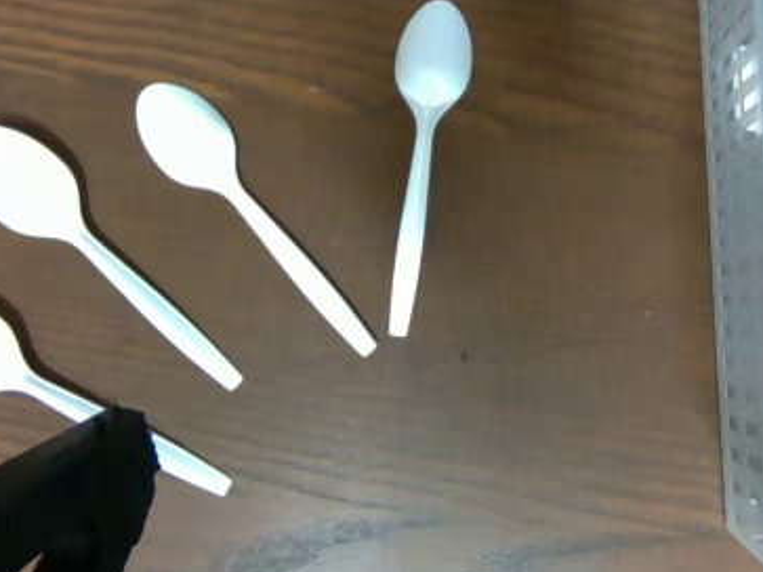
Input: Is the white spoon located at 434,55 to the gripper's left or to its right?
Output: left
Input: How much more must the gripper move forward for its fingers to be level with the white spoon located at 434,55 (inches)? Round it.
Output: 10 inches
